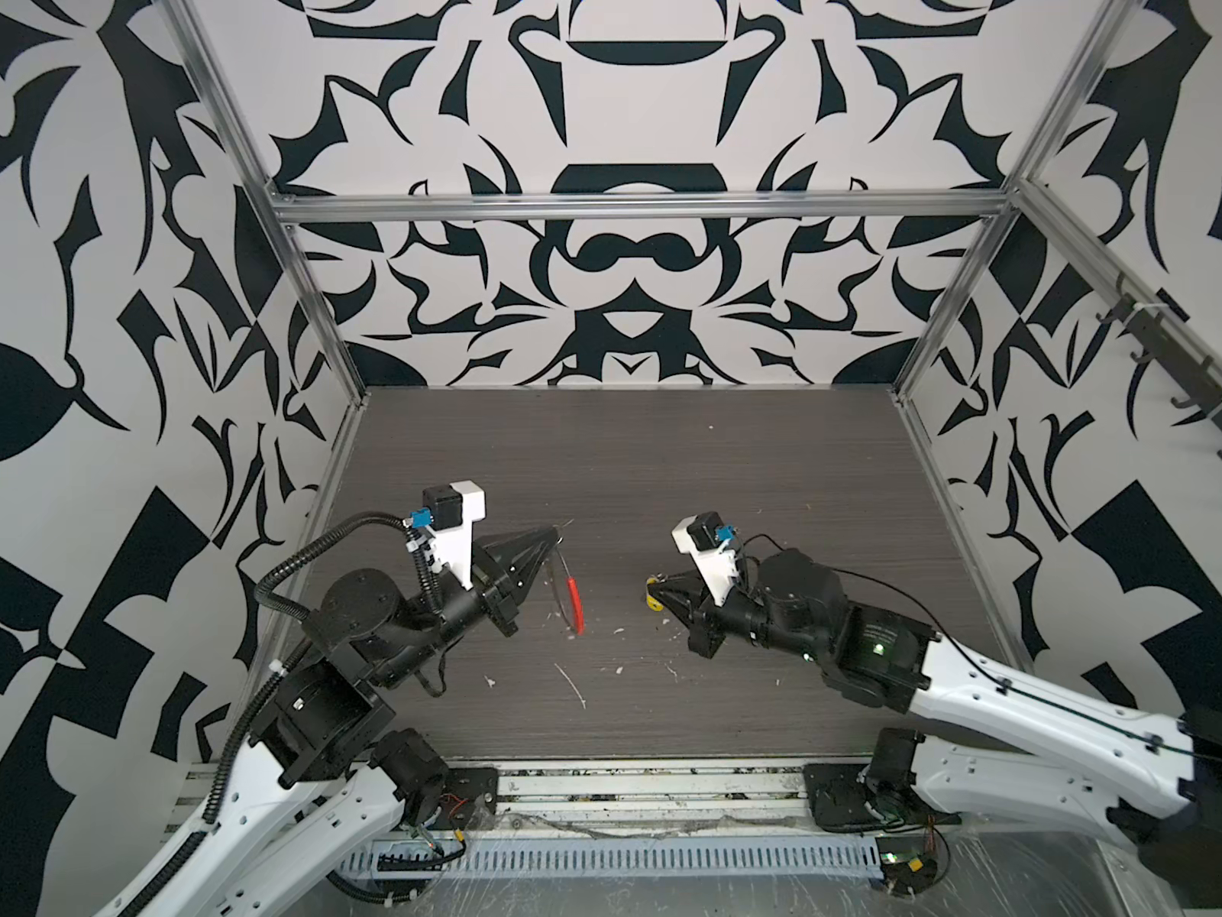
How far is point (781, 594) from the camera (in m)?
0.515
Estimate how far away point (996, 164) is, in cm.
92.1
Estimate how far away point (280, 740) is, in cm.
45.6
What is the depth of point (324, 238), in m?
1.010
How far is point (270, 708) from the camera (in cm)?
46.8
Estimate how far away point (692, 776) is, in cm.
77.5
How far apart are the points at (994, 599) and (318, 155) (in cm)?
132.1
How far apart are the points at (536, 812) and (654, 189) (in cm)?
93.4
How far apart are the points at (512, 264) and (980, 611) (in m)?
0.994
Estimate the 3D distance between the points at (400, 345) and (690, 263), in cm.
60.7
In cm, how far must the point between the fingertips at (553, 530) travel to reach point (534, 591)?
6.4
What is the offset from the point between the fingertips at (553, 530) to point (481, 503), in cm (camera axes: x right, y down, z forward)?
-5.6, -3.6, -8.3
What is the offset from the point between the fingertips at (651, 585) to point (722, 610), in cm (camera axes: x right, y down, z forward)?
6.7, 0.6, -8.6
